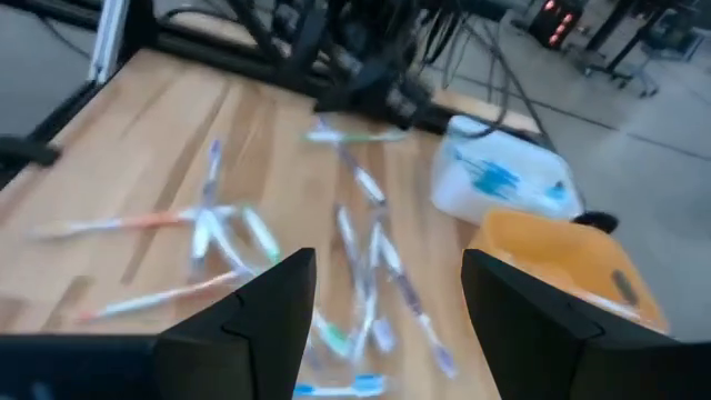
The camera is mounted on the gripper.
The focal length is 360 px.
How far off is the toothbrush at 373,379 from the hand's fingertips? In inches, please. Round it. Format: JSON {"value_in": 10}
